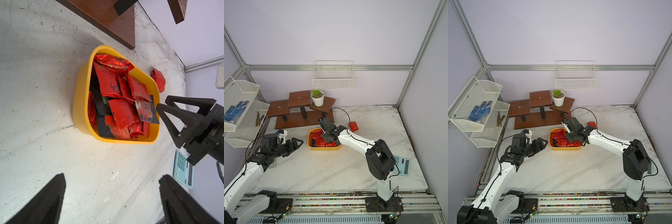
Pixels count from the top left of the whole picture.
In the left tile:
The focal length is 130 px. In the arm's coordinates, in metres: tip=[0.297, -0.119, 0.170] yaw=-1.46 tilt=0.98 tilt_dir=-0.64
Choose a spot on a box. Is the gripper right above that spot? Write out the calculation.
Box: pixel (79, 100)
Where the gripper would land: (45, 157)
Error right in the image ≈ 0.027 m
Error up in the image ≈ 0.083 m
Image right, in the arm's axes = (cos(yaw), sin(yaw)) = (cos(-1.46), sin(-1.46)) = (0.111, -0.994)
Image up, in the arm's axes = (-sin(yaw), cos(yaw)) = (0.994, 0.111)
Move = error right * image right + error up * image up = 0.027 * (0.111, -0.994) + 0.083 * (0.994, 0.111) = (0.085, -0.018) m
New position = tip + move = (0.297, -0.119) + (0.085, -0.018) = (0.382, -0.137) m
Length of the move = sqrt(0.085^2 + (-0.018)^2) = 0.087 m
Lined up (within 0.02 m)? 0.087 >= 0.02, so no
